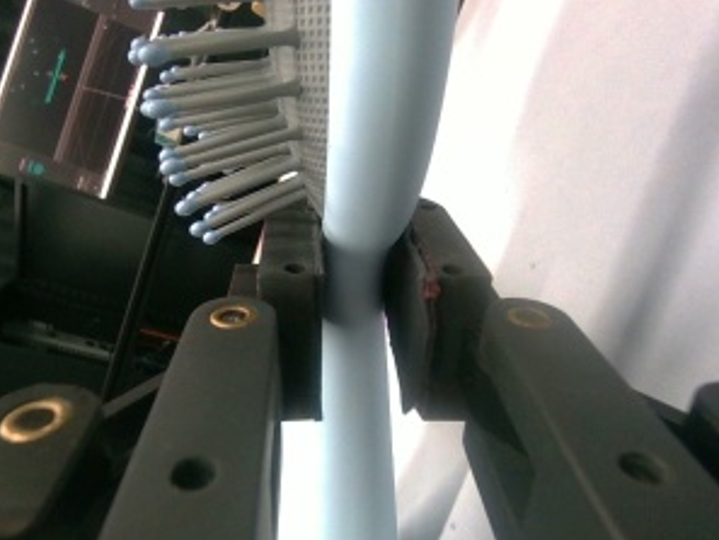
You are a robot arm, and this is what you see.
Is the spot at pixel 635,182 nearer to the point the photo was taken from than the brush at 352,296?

no

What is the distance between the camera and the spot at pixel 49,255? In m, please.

1.703 m

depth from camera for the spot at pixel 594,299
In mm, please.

123 mm

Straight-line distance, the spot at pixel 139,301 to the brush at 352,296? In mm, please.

1102 mm

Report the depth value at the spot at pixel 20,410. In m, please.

0.061 m

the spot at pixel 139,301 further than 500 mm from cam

yes

